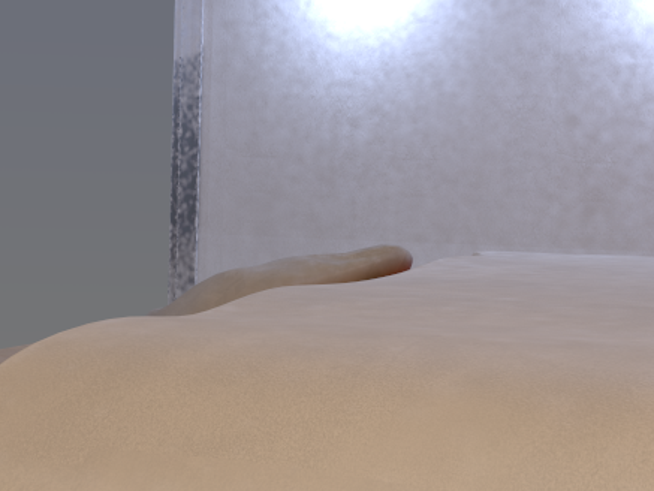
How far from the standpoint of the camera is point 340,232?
3.95 metres

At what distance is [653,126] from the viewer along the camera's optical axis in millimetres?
3660

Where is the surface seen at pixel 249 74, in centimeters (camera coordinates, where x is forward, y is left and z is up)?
(403, 24, 52)

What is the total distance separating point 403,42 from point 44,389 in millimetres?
3121

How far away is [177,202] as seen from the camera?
4.11 metres

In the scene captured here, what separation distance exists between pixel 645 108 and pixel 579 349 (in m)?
2.90

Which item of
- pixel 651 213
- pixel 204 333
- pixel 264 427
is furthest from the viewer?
pixel 651 213

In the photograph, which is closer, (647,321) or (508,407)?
(508,407)

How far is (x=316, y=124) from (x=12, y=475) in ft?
10.5

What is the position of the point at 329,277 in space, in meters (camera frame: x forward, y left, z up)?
(1.91, 0.00, -0.05)

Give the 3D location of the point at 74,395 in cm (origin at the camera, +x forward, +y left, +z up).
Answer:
(85, 16, -10)

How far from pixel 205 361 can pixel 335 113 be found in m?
3.12

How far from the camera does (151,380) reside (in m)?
0.85

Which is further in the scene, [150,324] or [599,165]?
[599,165]

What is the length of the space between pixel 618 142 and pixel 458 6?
23.5 inches

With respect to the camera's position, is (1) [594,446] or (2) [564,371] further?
(2) [564,371]

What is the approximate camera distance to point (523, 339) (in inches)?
37.0

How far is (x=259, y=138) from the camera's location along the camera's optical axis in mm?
4021

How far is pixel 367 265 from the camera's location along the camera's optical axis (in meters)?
1.92

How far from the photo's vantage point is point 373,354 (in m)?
0.87

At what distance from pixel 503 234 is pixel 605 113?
0.43 meters

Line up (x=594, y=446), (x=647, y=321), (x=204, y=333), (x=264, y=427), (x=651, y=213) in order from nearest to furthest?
(x=594, y=446) → (x=264, y=427) → (x=204, y=333) → (x=647, y=321) → (x=651, y=213)

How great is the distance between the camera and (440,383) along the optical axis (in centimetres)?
81
